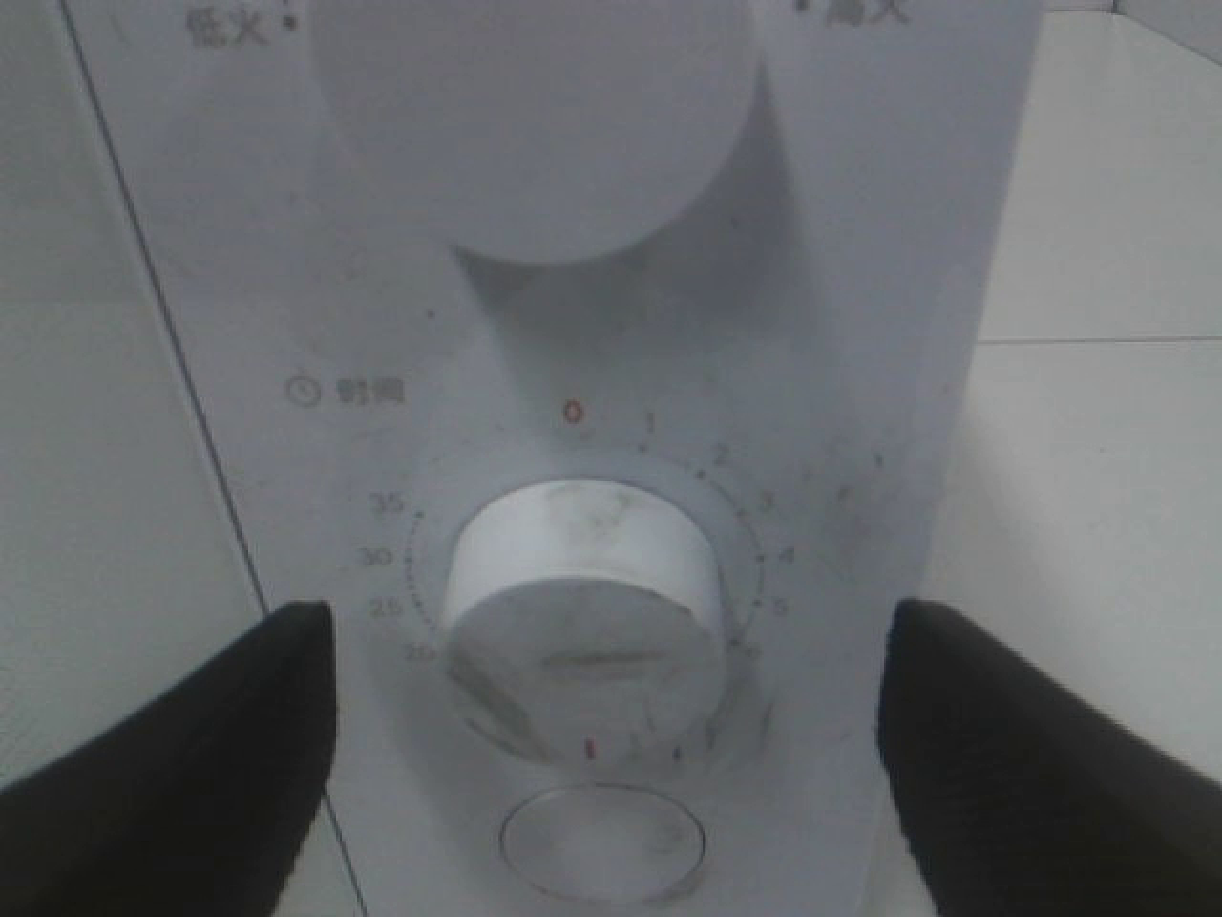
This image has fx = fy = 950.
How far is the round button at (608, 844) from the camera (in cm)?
16.7
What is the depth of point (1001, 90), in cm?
9.7
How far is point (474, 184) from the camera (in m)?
0.087
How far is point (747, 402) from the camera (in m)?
0.117
